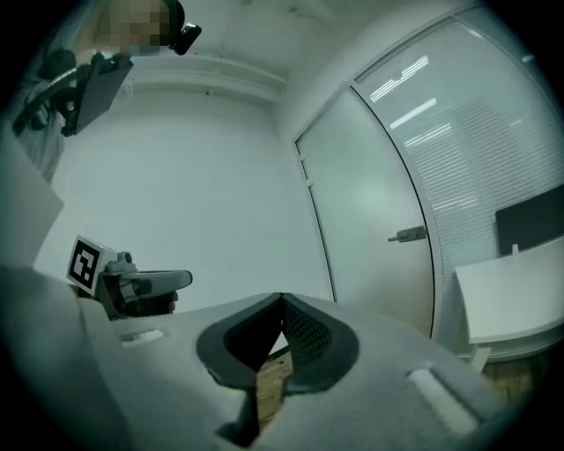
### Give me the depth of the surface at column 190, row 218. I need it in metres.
Roughly 1.000 m from the viewpoint.

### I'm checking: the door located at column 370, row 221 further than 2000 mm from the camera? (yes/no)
No.

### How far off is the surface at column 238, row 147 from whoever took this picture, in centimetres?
The surface at column 238, row 147 sits about 138.9 cm away.

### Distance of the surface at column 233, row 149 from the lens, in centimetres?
It's 135.2 cm away.

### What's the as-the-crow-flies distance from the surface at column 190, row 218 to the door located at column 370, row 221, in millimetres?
1435 mm

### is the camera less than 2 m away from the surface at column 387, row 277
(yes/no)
Yes.

